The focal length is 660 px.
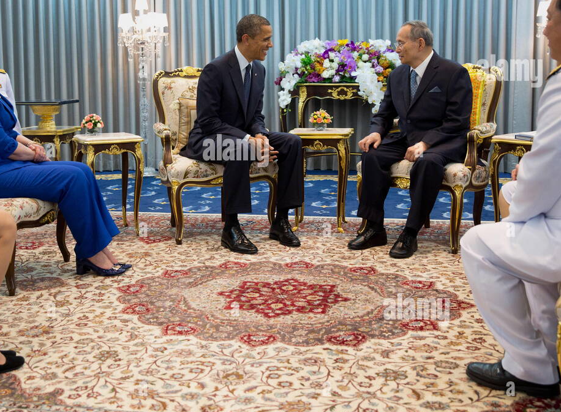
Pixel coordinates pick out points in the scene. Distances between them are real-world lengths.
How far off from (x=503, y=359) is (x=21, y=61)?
7830 mm

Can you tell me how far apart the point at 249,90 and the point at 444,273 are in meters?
2.01

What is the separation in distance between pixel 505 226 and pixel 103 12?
7.53 metres

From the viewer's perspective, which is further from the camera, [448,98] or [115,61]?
[115,61]

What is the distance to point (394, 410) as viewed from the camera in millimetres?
2348

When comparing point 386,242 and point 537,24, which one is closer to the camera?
point 386,242

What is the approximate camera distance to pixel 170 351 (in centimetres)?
287

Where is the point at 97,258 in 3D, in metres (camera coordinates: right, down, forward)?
(-1.13, 0.33, 4.02)

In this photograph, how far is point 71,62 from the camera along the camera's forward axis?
8716 mm

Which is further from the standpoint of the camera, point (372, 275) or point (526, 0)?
point (526, 0)

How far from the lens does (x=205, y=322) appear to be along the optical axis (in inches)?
128

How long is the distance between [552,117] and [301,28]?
21.9 ft

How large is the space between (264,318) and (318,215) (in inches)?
105

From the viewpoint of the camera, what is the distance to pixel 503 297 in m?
2.37

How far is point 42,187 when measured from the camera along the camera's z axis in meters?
3.78

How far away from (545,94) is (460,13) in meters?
6.37

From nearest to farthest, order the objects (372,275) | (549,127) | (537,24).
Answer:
1. (549,127)
2. (372,275)
3. (537,24)

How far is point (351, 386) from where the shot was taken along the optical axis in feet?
8.33

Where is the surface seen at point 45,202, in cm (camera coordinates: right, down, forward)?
(-140, -2, 385)

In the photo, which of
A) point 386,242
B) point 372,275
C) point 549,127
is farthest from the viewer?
point 386,242

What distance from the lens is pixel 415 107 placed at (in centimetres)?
482

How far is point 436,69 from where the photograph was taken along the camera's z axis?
475 cm

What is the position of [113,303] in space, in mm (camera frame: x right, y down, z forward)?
(-898, 527, 3512)
